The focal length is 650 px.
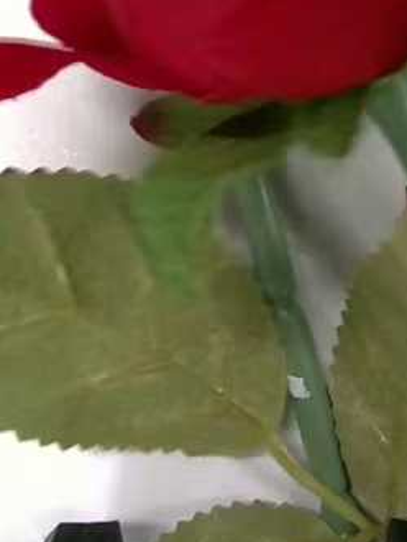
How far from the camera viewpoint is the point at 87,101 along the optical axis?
11.0 cm

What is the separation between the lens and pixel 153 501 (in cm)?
12.1

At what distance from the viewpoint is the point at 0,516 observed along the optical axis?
4.78 inches

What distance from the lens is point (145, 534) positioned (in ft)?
0.40

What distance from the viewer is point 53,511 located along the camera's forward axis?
0.393 ft

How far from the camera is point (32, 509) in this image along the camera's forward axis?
0.12 meters

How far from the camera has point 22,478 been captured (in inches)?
4.73
